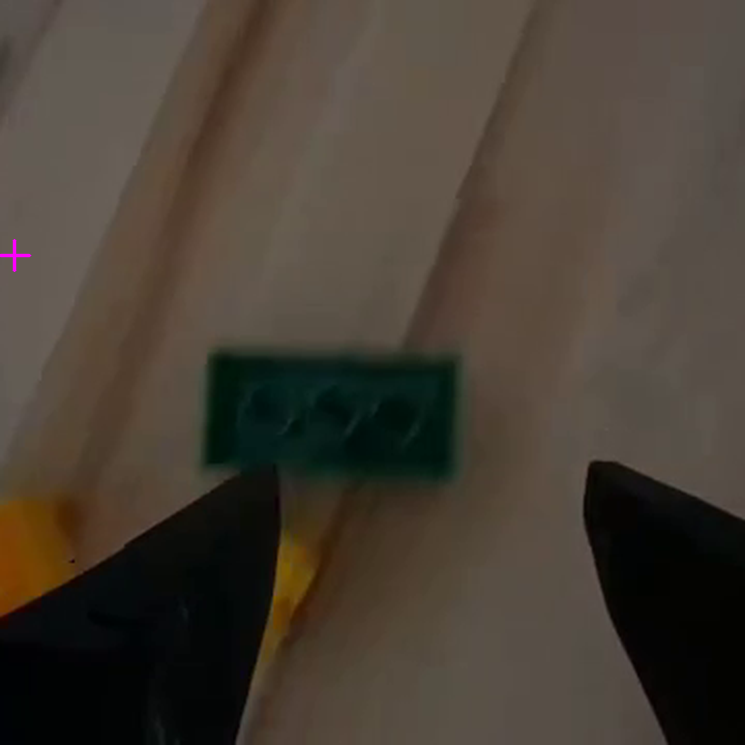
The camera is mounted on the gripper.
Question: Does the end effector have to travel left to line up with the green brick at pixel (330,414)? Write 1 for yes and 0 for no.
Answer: 1

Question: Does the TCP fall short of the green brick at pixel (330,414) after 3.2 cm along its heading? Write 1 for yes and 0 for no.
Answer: 1

